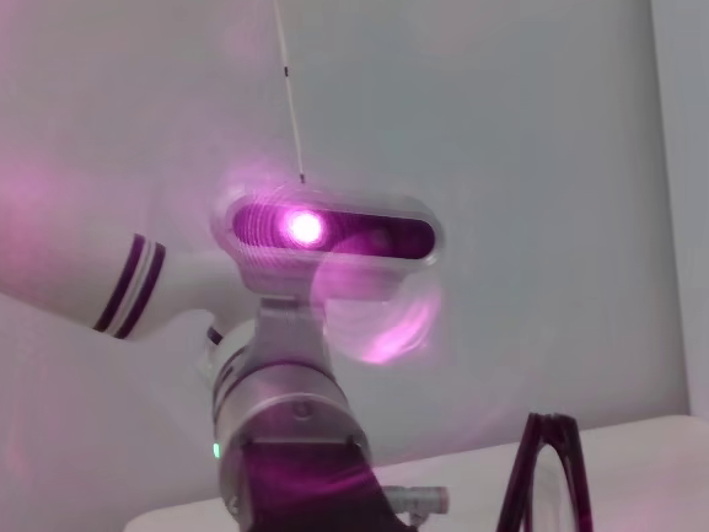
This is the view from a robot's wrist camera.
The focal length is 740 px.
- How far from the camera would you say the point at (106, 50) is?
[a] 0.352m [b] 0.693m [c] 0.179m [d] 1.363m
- [b] 0.693m
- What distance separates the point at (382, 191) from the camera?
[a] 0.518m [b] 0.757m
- [b] 0.757m
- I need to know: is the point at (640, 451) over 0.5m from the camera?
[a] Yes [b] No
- [a] Yes
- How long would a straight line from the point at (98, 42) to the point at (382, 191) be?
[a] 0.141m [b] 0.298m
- [b] 0.298m
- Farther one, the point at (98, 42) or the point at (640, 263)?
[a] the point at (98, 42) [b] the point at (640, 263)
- [b] the point at (640, 263)
